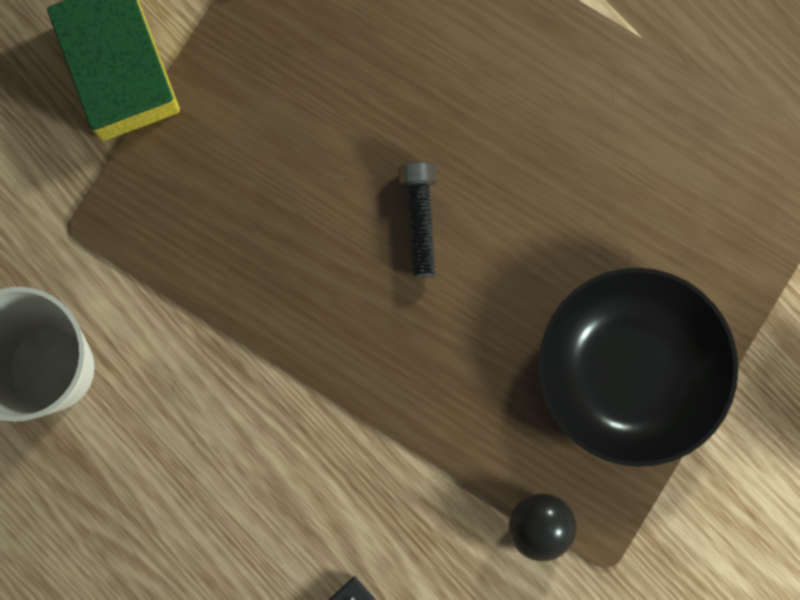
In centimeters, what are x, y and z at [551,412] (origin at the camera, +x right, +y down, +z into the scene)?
(9.5, 7.1, 108.6)

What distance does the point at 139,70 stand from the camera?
3.644 ft

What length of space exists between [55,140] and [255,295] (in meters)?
0.17

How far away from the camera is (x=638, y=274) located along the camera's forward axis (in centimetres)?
109.9

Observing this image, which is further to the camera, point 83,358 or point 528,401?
point 528,401

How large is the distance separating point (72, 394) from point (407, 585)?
246 mm

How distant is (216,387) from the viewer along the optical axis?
1.12m

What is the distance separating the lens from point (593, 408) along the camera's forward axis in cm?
111.3

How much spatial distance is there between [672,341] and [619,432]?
0.07m

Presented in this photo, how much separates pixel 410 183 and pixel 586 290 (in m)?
0.13

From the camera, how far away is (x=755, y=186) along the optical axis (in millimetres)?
1136

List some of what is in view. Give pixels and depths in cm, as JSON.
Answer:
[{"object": "ball", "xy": [542, 527], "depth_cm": 106.7}, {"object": "bowl", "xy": [638, 367], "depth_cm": 111.8}]

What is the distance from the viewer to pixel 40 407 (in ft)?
3.63

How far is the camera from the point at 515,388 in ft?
3.68

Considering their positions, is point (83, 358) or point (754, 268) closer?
point (83, 358)

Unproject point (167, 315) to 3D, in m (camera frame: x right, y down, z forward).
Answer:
(-0.152, 0.010, 1.131)

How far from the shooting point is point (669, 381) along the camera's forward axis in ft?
3.66

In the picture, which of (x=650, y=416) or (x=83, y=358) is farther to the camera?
(x=650, y=416)
